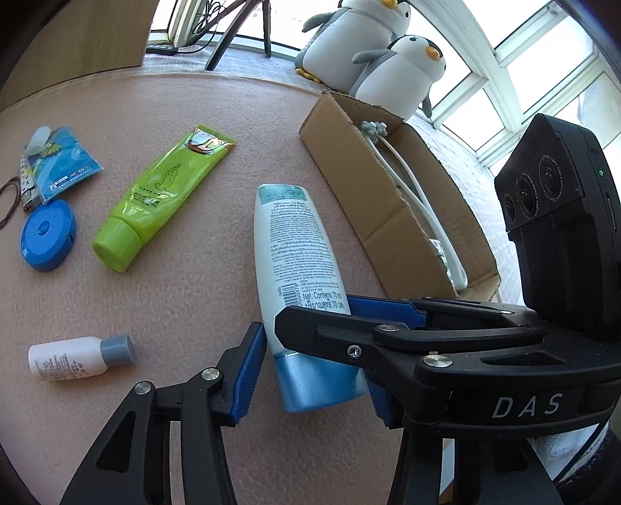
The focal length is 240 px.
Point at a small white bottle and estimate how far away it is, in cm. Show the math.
Pixel: (296, 265)
Opposite edges: (260, 303), (342, 285)
Size in the image = √((342 − 260)² + (303 − 285)²) = 84 px
Physical size ≈ 4.5 cm
Depth = focal length × physical size ÷ size in the image = 240 × 4.5 ÷ 84 = 12.9 cm
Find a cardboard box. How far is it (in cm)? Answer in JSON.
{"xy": [393, 232], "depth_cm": 17.8}
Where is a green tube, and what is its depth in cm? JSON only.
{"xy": [169, 181], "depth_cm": 13.6}
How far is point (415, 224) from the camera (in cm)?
15.9
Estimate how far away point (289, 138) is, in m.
0.24
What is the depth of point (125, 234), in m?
0.10
